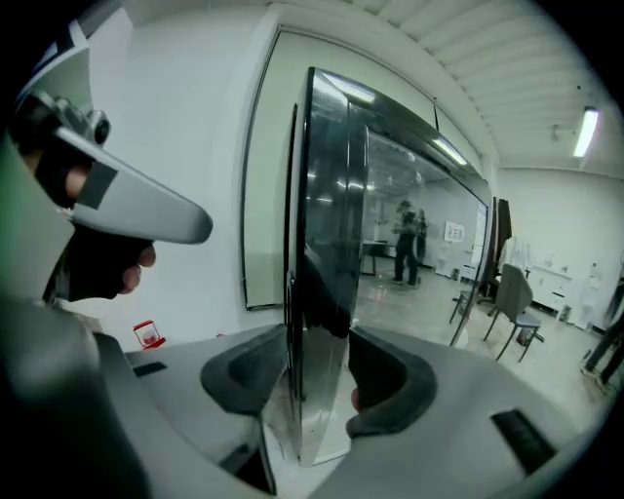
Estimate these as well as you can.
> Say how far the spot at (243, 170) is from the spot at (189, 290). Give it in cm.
It's about 60.0 cm.
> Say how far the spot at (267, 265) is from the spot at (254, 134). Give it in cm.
It's about 68.4 cm.
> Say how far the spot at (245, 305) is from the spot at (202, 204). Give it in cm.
It's about 54.8 cm.
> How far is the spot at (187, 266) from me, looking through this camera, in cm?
It's 49.4 cm away.
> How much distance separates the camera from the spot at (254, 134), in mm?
About 597 mm.
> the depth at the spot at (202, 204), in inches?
That's 18.5 in.
